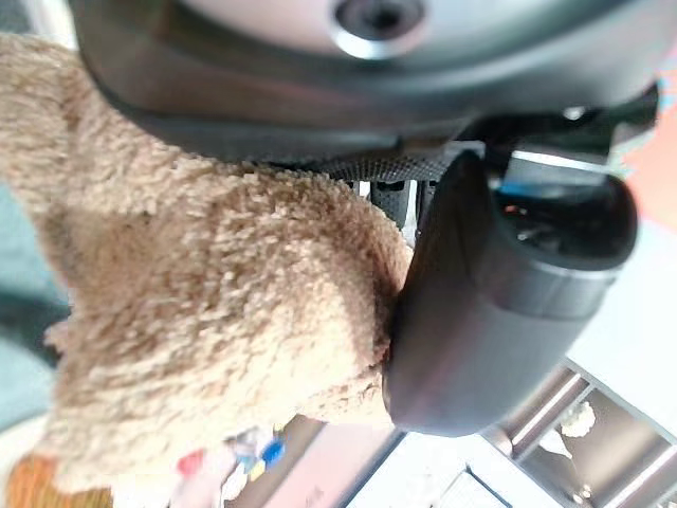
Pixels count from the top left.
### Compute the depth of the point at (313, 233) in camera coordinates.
7.3 cm.

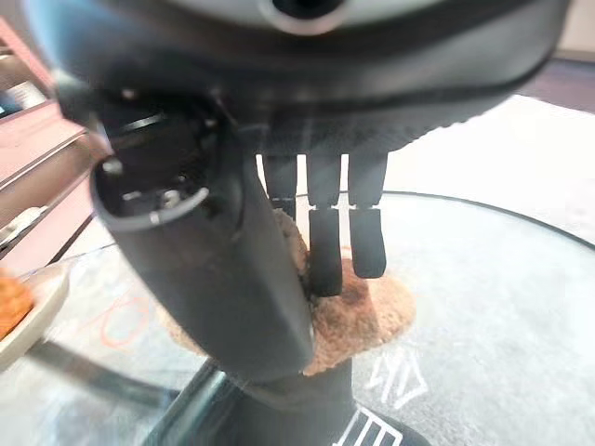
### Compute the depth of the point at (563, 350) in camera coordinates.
12.5 cm.

